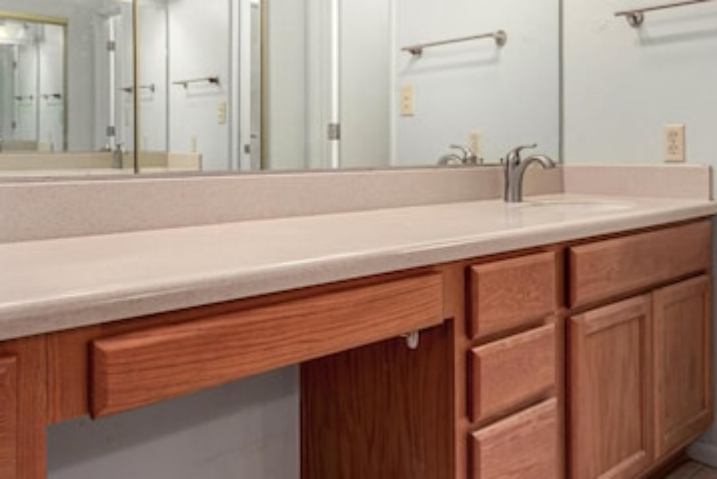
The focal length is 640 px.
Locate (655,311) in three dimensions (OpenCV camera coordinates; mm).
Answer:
(738, 181, 1522)

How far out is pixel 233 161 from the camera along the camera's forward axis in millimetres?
1496

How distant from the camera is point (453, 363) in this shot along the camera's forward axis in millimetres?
1148

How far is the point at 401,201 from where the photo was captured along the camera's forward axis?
1763 mm

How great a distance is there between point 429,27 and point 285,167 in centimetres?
68

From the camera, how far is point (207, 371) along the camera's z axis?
0.89 m

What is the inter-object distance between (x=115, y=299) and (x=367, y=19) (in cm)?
120

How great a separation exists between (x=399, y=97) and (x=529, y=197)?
21.3 inches

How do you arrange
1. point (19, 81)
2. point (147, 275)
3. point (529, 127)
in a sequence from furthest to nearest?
point (529, 127)
point (19, 81)
point (147, 275)

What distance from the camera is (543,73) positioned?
80.1 inches

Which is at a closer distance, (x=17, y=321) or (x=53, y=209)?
(x=17, y=321)

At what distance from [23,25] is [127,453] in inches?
32.6

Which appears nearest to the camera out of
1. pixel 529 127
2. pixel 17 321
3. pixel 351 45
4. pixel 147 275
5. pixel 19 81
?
pixel 17 321

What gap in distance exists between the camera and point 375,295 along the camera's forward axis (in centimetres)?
103

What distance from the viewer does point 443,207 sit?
70.1 inches

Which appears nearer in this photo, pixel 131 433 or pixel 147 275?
pixel 147 275

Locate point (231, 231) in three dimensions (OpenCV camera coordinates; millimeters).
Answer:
(-244, -21, 1332)

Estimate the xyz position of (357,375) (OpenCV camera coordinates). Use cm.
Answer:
(1, 28, 137)

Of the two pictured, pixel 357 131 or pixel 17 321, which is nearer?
pixel 17 321

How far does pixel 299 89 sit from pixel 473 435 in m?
0.91

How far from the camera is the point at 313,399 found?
60.5 inches

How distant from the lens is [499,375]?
1197 mm

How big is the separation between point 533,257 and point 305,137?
0.67 metres
